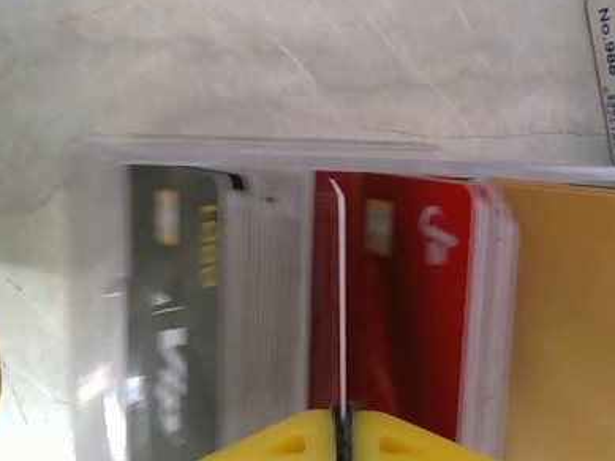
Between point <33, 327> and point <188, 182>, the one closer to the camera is point <188, 182>.
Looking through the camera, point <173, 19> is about 15.4 centimetres away.
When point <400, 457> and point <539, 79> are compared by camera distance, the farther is point <539, 79>.
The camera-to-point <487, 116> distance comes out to 17.0 centimetres.
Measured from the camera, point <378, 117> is 16.5 centimetres away.
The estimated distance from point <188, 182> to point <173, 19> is 4.5 centimetres.
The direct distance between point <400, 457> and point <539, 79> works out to 12.9 centimetres.
